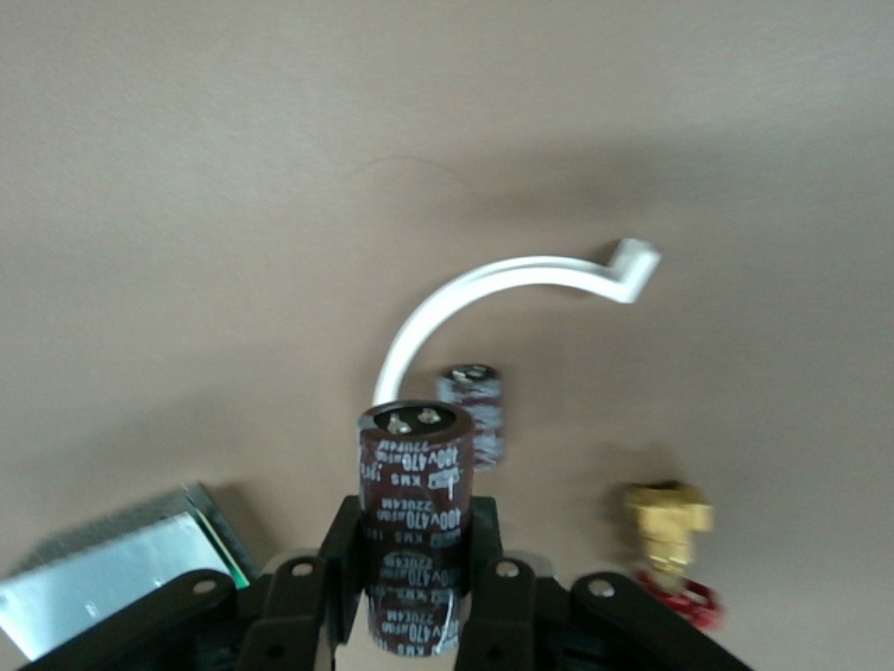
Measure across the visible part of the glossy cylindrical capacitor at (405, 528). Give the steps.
Physical size ≈ 2.6 cm
Opposite edges: (363, 528), (467, 528)
Size in pixels = 467 - 363 = 104 px
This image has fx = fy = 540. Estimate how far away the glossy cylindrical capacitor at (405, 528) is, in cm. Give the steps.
Distance from the camera = focal length × physical size / size in pixels = 540 × 2.6 / 104 = 13.5 cm
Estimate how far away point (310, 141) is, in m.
0.247
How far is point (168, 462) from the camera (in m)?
0.297
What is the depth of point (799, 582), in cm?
32.7
